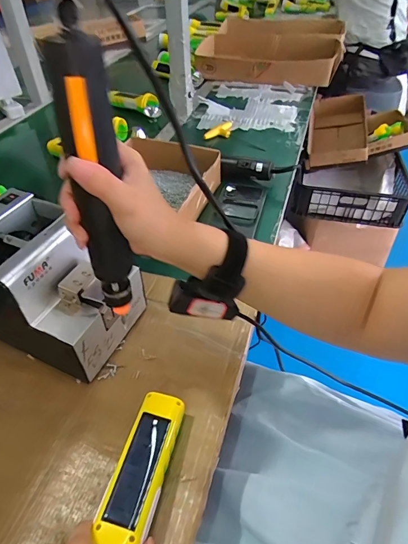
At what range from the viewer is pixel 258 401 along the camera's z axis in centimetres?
54.3

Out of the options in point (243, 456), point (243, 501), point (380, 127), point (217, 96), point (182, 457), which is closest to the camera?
point (182, 457)

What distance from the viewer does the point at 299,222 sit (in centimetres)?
139.0

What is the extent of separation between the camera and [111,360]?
438 millimetres

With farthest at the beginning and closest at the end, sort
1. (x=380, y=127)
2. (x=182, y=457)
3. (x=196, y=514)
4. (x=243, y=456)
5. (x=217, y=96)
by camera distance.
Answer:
(x=380, y=127) → (x=217, y=96) → (x=243, y=456) → (x=182, y=457) → (x=196, y=514)

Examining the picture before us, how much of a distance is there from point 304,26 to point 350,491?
50.38 inches

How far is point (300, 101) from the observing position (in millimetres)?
985

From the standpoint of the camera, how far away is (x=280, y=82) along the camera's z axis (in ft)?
3.54

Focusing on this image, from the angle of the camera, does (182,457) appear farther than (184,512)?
Yes

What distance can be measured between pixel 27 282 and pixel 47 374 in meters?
0.13

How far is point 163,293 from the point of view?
0.50 metres

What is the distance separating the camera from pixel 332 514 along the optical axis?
35.2 cm

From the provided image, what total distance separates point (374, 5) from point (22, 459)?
6.160ft

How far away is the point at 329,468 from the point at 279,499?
63 mm

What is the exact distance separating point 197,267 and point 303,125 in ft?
2.33

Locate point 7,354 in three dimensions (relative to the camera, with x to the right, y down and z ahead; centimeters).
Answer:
(-23.6, 9.9, 44.1)

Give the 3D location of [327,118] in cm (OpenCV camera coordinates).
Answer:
(51.8, -64.5, 153.2)

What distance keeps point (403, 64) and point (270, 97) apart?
1045mm

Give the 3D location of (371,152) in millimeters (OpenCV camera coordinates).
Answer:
(656, -468, 1437)

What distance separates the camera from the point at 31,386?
0.41m

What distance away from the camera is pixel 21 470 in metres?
0.36

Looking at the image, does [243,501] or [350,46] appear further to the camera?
[350,46]

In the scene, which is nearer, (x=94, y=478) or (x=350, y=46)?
(x=94, y=478)
